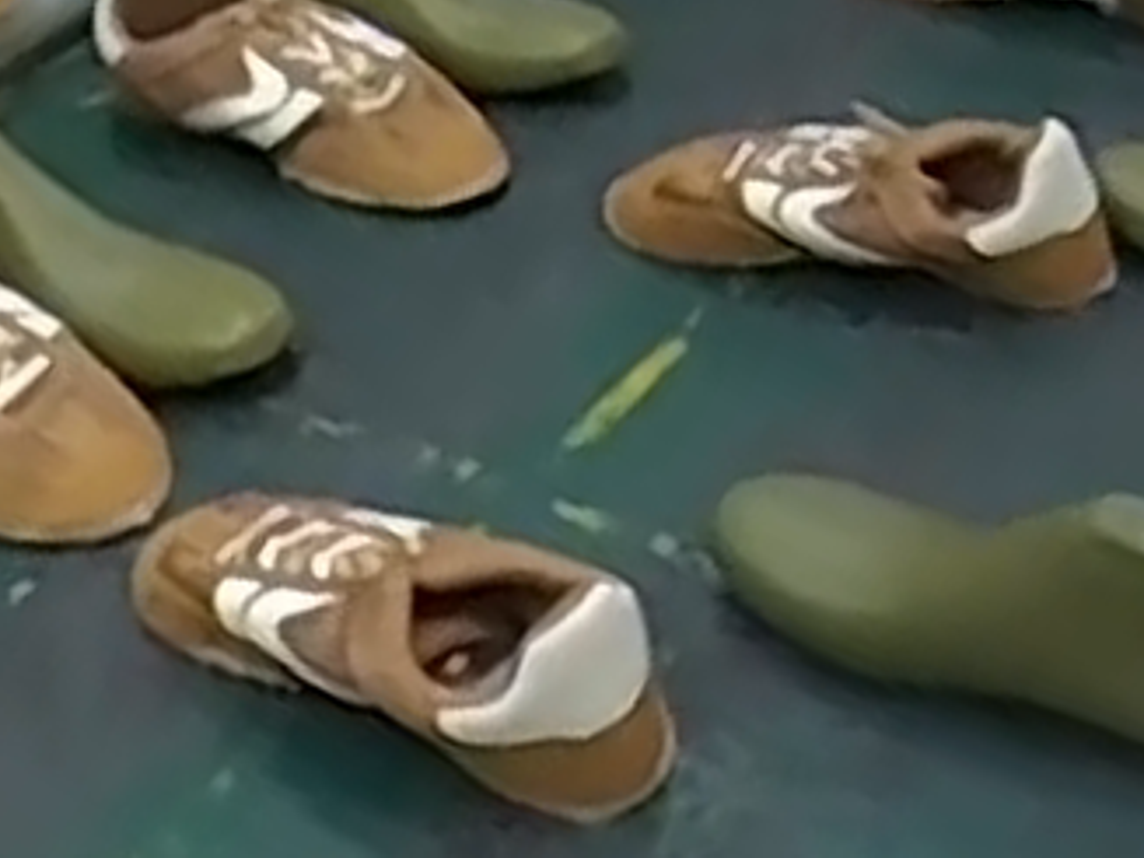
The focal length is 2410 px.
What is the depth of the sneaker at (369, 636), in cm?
85.6
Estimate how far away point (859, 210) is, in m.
1.06
